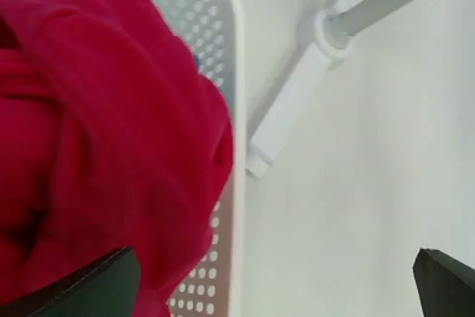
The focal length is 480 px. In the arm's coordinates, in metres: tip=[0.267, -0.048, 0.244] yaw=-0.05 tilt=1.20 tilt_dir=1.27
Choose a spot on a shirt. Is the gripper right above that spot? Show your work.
Shirt: pixel (35, 133)
Spot straight below the gripper: (97, 295)
Offset right in the picture ≈ -0.067 m
Offset up in the picture ≈ 0.046 m
Picture right, in the arm's axes = (cos(yaw), sin(yaw)) = (cos(-0.05), sin(-0.05)) = (0.999, -0.050)
Picture up, in the arm's axes = (-sin(yaw), cos(yaw)) = (0.050, 0.999)
Move = offset right * picture right + offset up * picture up = -0.067 * (0.999, -0.050) + 0.046 * (0.050, 0.999) = (-0.065, 0.049) m
New position = tip + move = (0.267, -0.048) + (-0.065, 0.049) = (0.202, 0.001) m
Distance to move = sqrt((-0.065)^2 + 0.049^2) = 0.081 m
Lined up (within 0.02 m)? 0.081 >= 0.02, so no
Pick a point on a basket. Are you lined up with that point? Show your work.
Basket: pixel (220, 269)
Spot straight below the gripper: (97, 295)
Offset right in the picture ≈ 0.059 m
Offset up in the picture ≈ 0.016 m
Picture right, in the arm's axes = (cos(yaw), sin(yaw)) = (cos(-0.05), sin(-0.05)) = (0.999, -0.050)
Picture up, in the arm's axes = (-sin(yaw), cos(yaw)) = (0.050, 0.999)
Move = offset right * picture right + offset up * picture up = 0.059 * (0.999, -0.050) + 0.016 * (0.050, 0.999) = (0.060, 0.013) m
New position = tip + move = (0.267, -0.048) + (0.060, 0.013) = (0.327, -0.035) m
Distance to move = sqrt(0.060^2 + 0.013^2) = 0.061 m
Lined up (within 0.02 m)? 0.061 >= 0.02, so no
